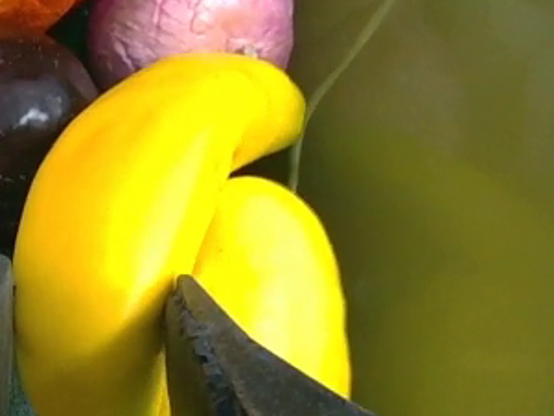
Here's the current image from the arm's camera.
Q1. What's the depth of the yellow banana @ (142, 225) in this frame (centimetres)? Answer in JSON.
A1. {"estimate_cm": 14.4}

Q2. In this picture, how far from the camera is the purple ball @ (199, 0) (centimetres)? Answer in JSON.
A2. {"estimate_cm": 23.9}

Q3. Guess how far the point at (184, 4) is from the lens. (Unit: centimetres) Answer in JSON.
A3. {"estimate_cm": 23.8}

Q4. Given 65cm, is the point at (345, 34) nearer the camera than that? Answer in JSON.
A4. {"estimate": true}

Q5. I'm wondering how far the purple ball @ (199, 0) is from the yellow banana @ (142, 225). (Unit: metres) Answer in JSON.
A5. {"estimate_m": 0.116}

